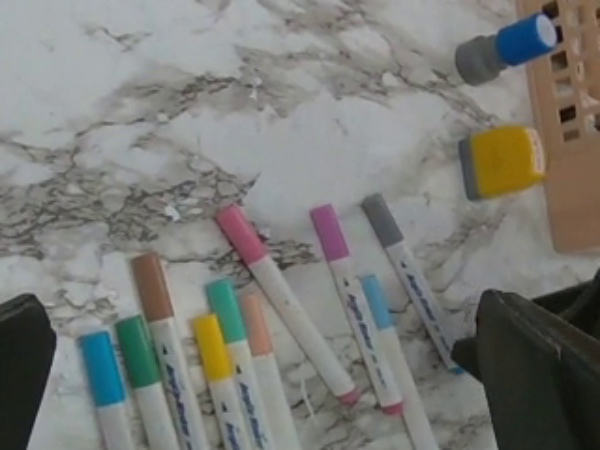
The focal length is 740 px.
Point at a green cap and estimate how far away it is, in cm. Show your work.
Pixel: (130, 330)
Endpoints: (128, 317), (146, 384)
Span in the image = √((146 − 128)² + (384 − 317)²) = 69 px
True span ≈ 3.0 cm
Depth = focal length × true span ÷ span in the image = 740 × 3.0 ÷ 69 = 32.2 cm
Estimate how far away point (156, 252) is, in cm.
33.6
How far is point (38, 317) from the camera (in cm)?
14.4
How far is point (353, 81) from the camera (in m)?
0.449
